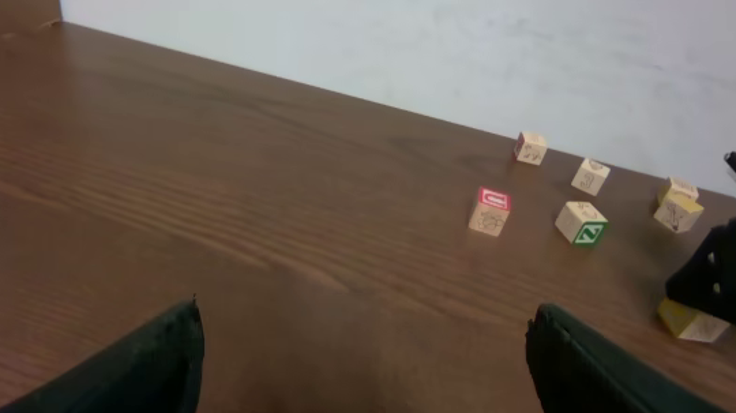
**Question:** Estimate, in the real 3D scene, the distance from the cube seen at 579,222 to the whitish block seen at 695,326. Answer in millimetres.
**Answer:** The cube seen at 579,222 and the whitish block seen at 695,326 sit about 119 millimetres from each other.

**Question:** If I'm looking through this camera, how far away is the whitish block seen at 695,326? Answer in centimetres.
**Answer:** The z-distance from the camera to the whitish block seen at 695,326 is 34.2 centimetres.

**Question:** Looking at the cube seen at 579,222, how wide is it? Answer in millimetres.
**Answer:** The real width of the cube seen at 579,222 is roughly 47 millimetres.

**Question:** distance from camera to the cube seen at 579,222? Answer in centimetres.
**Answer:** Measured from the camera, the cube seen at 579,222 is 41.9 centimetres away.

